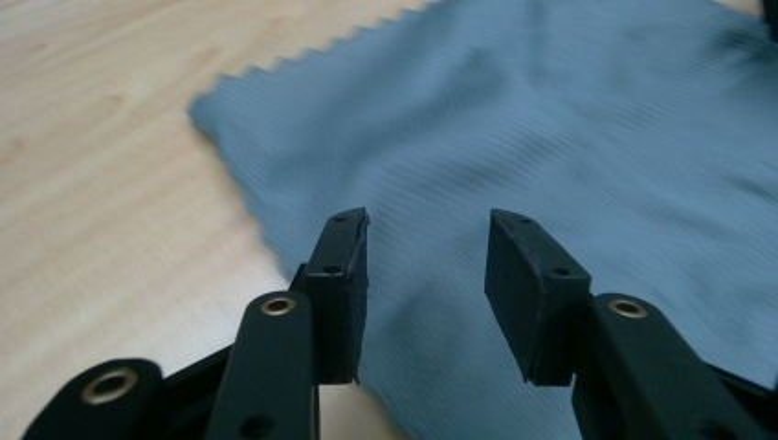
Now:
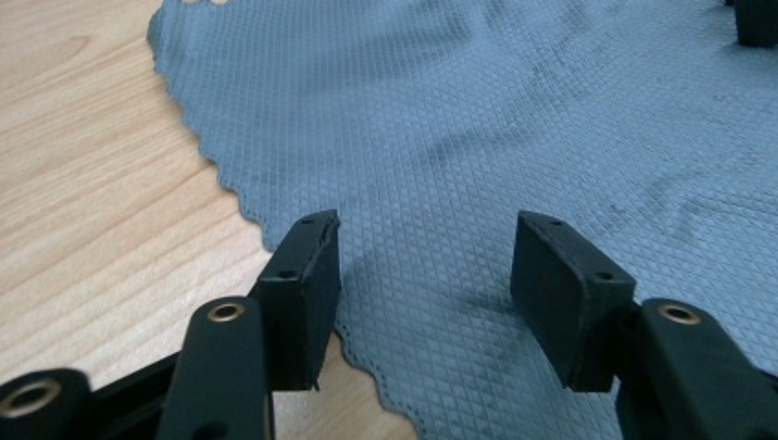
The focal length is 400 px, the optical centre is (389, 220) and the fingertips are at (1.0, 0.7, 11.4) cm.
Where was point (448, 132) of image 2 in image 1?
[477, 166]
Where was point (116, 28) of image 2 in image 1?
[145, 87]
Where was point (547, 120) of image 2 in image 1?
[572, 152]
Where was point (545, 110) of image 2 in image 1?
[572, 143]
